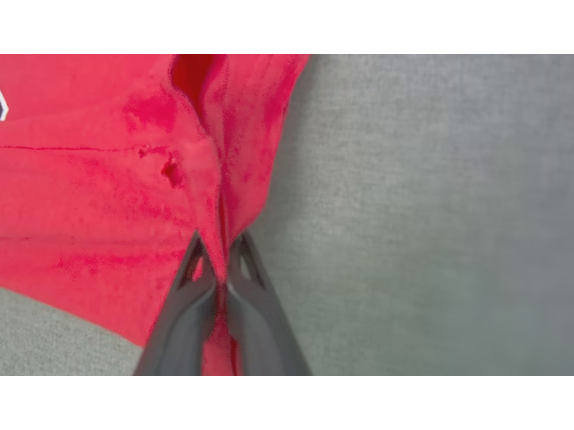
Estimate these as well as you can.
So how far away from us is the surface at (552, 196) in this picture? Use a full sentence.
The range from the camera to the surface at (552, 196) is 5.0 inches.

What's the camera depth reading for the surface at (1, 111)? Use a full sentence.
Along the camera's viewing axis, the surface at (1, 111) is 5.8 inches out.

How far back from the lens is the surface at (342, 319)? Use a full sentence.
Seen from the camera, the surface at (342, 319) lies at a depth of 5.1 inches.

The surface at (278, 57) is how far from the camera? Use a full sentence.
The distance between the lens and the surface at (278, 57) is 5.3 inches.

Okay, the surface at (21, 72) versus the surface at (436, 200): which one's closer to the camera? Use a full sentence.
Of the surface at (21, 72) and the surface at (436, 200), the one in front from the camera's view is the surface at (436, 200).

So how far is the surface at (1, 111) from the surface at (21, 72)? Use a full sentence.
Measured in 3D, the distance from the surface at (1, 111) to the surface at (21, 72) is 0.9 inches.

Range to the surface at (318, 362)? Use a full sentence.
The photo places the surface at (318, 362) at a depth of 5.1 inches.

